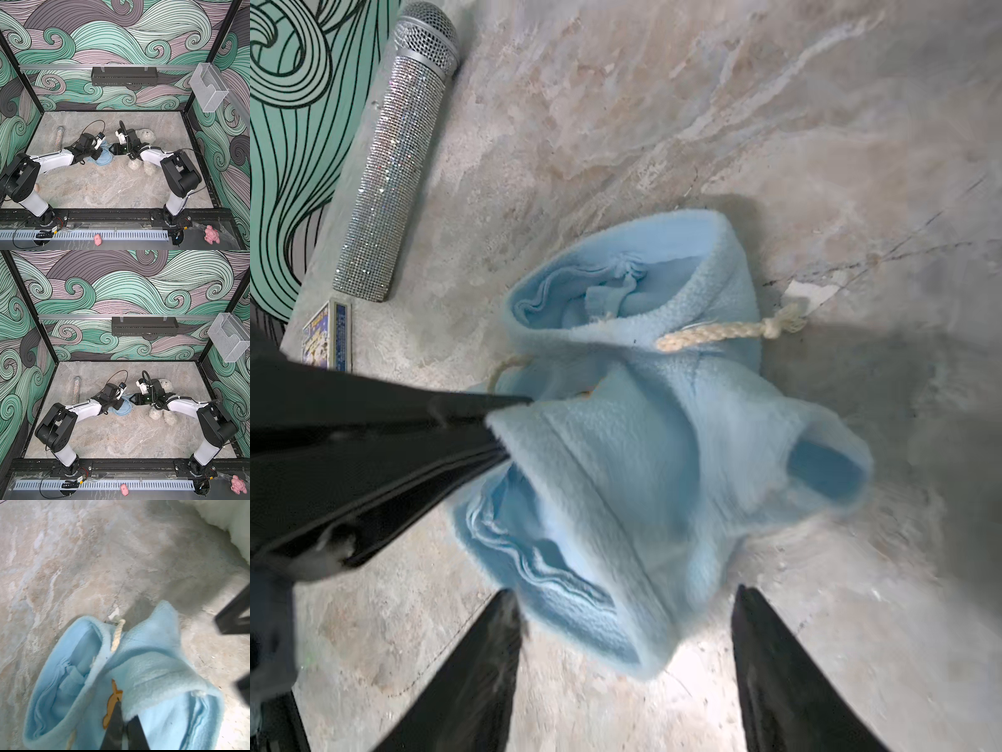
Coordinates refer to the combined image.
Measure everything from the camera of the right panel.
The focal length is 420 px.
How far away from the fingertips is the small printed card at (326,335), in centimeters?
Approx. 40.6 centimeters.
How far do I shift left or right to line up with the small light-blue fleece hoodie at (643,456), in centimeters?
0.8 centimeters right.
How far ahead along the tool axis is the small light-blue fleece hoodie at (643,456) from the TCP, in centimeters?
Approx. 4.1 centimeters.
